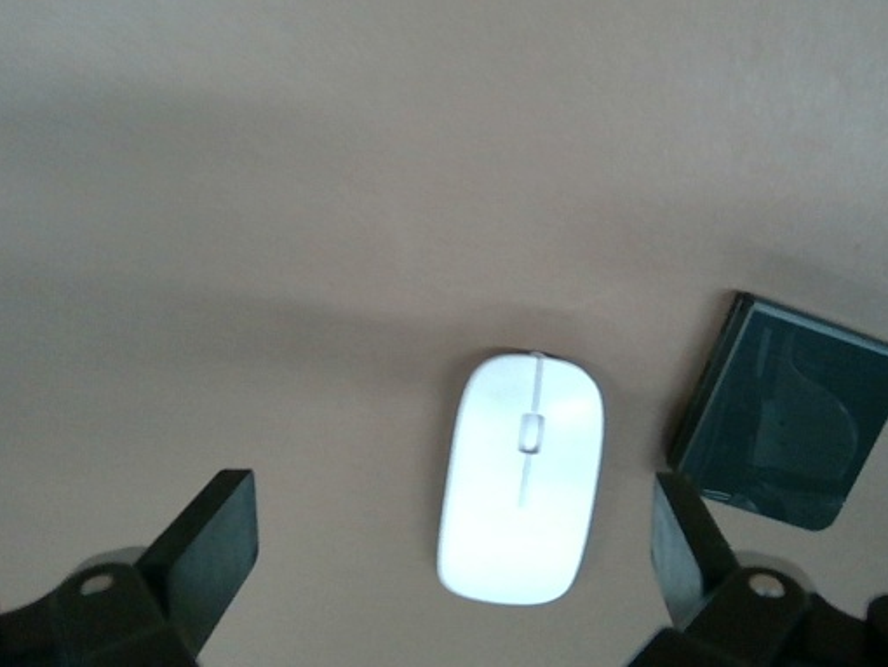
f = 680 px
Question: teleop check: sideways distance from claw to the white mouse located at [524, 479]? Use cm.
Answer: right 2.1

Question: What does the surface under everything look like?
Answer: It is a plain, smooth-looking surface in a greyish-beige colour.

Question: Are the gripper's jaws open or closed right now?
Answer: The gripper is open, with its two jaws spread apart.

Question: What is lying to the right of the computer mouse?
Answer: A dark, flat, box-like object with a glossy top is lying to the right of the mouse.

